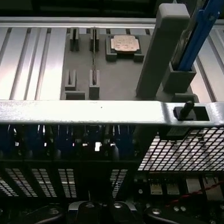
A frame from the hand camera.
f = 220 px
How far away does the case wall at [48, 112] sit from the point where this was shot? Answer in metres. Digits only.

0.124

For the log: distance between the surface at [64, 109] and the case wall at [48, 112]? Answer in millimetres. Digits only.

9

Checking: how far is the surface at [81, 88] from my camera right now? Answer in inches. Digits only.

14.2

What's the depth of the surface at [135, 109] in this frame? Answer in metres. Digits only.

0.131

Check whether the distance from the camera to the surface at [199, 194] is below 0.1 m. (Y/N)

N

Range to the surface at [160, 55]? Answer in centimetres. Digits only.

29.1

